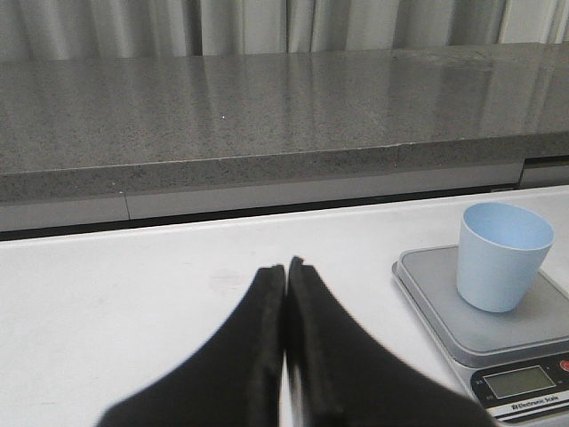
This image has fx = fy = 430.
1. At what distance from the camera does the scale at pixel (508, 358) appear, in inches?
14.7 inches
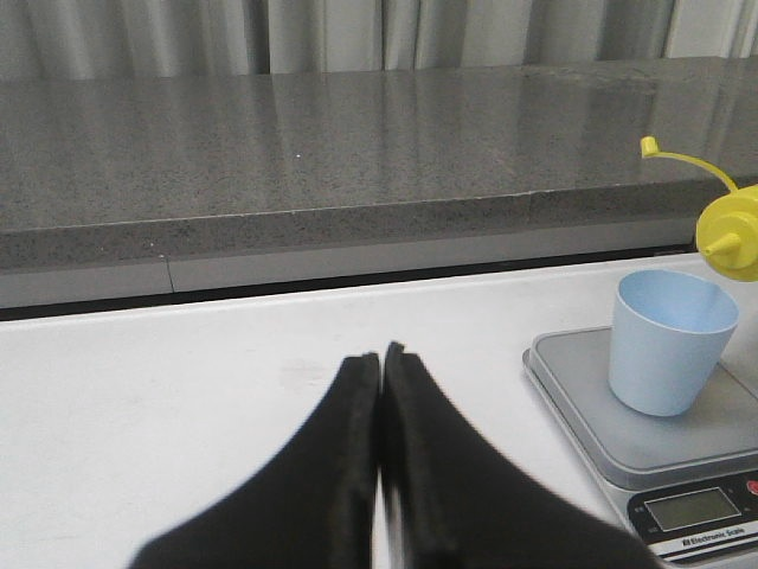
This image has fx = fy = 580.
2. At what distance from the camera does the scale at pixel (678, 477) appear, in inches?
14.6 inches
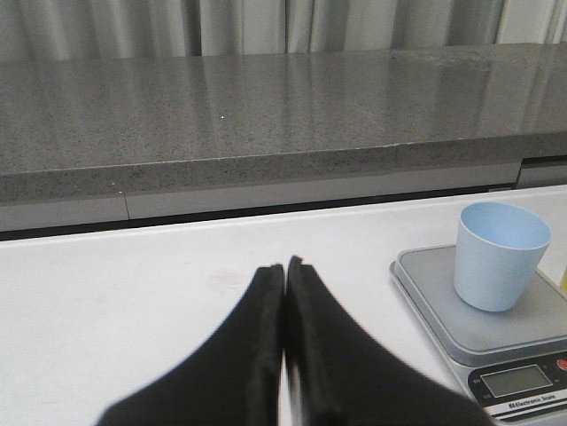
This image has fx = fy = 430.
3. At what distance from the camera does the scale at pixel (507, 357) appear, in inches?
14.7 inches
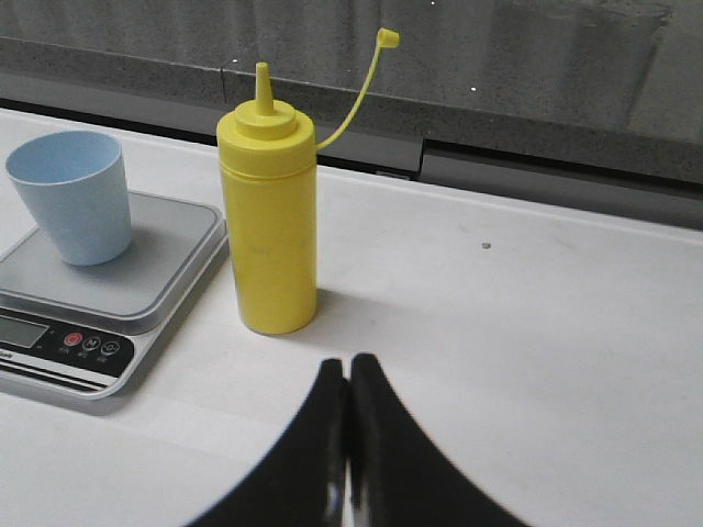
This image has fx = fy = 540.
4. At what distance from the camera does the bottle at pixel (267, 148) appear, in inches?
12.6 inches
